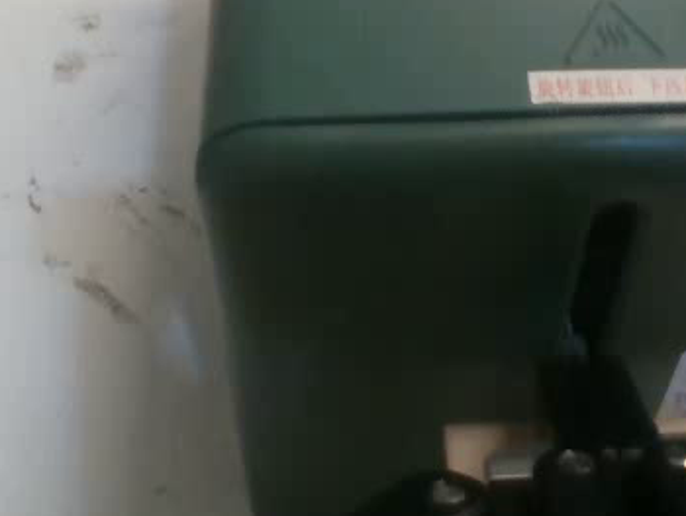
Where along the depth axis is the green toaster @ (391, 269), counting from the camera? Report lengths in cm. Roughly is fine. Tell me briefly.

The camera is separated from the green toaster @ (391, 269) by 18 cm.

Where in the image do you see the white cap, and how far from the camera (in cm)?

I can't spot any white cap.

